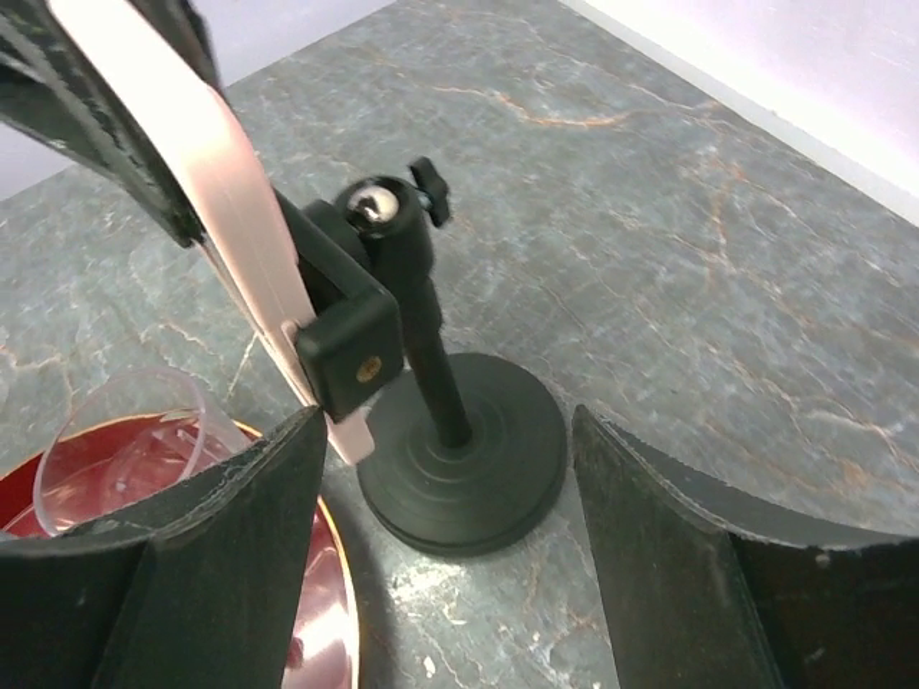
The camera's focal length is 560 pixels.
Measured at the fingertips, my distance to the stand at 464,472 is 142 mm.
